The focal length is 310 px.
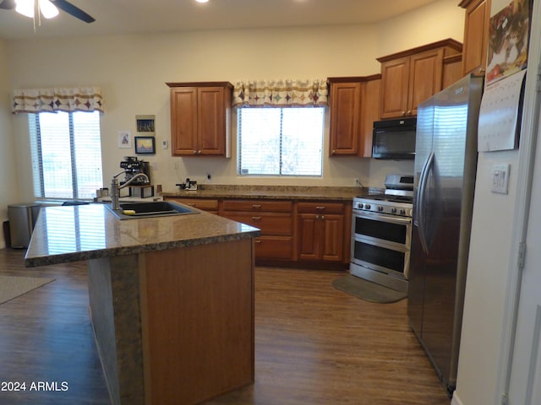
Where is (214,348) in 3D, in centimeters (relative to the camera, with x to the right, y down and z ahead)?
(-29, 77, 163)

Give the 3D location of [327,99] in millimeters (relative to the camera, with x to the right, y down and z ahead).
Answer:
(731, -1315, 3992)

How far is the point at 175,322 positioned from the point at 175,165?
11.0 ft

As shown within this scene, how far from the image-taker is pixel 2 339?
7.22 feet

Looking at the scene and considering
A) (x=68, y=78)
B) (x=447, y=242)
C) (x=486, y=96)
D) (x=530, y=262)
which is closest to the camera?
(x=530, y=262)

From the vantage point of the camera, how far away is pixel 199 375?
1.60 metres

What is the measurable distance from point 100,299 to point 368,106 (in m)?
3.35

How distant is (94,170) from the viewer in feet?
15.5

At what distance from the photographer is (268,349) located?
83.8 inches

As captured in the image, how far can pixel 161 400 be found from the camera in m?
1.50

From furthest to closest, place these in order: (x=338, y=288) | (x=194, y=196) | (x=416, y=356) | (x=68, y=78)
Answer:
1. (x=68, y=78)
2. (x=194, y=196)
3. (x=338, y=288)
4. (x=416, y=356)

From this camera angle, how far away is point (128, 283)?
1.37 meters

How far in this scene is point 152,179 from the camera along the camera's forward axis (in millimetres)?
4551

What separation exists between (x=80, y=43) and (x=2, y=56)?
48.6 inches

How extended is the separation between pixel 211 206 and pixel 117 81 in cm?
244

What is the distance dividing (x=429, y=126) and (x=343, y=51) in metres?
2.48

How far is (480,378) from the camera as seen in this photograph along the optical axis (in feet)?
4.58

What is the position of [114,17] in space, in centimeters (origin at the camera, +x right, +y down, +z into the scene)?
(-193, -230, 387)

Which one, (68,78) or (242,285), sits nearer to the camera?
(242,285)

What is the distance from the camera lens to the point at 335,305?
280 cm

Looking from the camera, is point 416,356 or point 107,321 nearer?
point 107,321

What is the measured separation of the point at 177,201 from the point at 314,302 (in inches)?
81.6

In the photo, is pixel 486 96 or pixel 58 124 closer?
pixel 486 96
